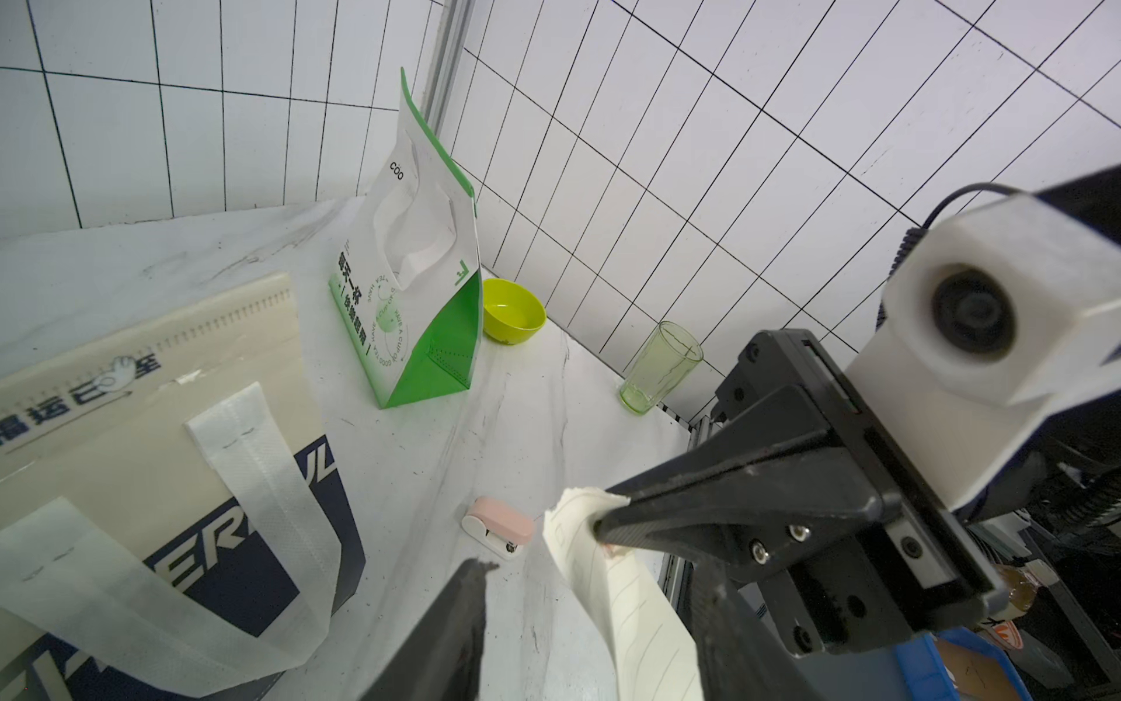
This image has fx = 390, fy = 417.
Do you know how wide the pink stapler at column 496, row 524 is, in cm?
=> Close to 4.4 cm.
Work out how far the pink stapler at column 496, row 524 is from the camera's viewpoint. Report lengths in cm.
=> It's roughly 38.0 cm from the lens.
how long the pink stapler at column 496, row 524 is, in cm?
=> It's about 6.4 cm long.
